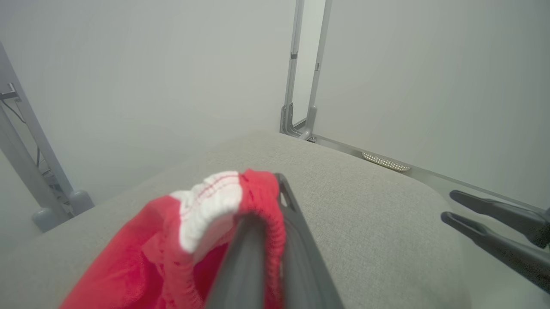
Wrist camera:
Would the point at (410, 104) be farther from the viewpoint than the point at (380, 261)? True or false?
True.
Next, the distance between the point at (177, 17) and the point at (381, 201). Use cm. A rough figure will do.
Approximately 66 centimeters.
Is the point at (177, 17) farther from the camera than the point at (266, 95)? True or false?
False.
